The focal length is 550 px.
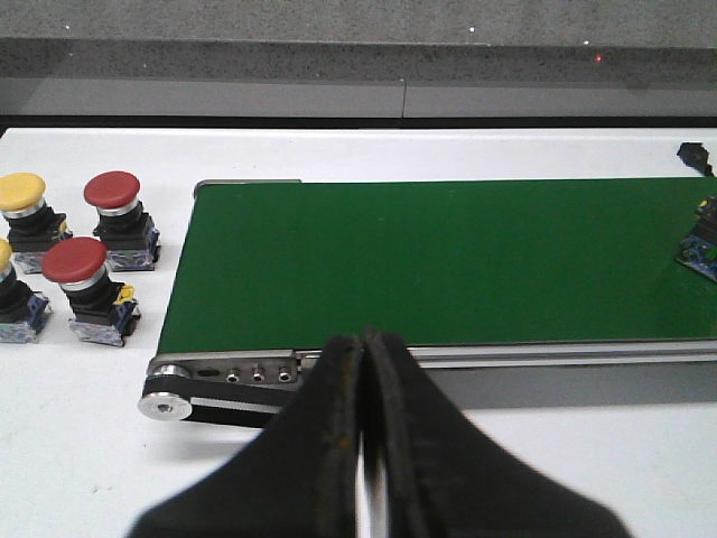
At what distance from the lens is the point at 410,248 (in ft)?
1.206

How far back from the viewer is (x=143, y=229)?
41.8 cm

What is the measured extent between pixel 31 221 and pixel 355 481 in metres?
0.401

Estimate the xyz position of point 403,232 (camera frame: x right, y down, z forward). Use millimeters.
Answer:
(31, -8, 379)

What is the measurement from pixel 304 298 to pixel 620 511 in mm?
219

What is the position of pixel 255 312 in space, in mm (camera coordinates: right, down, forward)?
(-62, 40, 327)

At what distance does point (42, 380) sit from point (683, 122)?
65.6 centimetres

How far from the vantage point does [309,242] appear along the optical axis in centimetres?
37.0

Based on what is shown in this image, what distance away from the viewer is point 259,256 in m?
0.360

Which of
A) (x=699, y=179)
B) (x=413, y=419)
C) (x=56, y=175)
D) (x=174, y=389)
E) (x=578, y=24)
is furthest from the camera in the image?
(x=578, y=24)

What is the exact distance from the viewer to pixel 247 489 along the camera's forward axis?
0.204 feet

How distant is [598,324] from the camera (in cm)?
32.6

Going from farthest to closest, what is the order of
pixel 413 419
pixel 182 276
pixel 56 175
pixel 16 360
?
pixel 56 175, pixel 16 360, pixel 182 276, pixel 413 419

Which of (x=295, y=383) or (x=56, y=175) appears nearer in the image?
(x=295, y=383)

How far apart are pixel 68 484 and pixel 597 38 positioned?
57.0 centimetres

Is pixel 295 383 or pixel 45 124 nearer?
pixel 295 383

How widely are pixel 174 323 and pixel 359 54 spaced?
0.330 meters

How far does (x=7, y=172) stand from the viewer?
520 millimetres

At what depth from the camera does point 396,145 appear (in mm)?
572

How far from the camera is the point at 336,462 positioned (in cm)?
6.9

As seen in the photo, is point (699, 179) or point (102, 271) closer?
point (102, 271)

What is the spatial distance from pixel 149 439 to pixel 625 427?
299 millimetres

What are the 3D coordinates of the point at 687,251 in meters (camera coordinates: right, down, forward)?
(0.213, 0.005, 0.361)
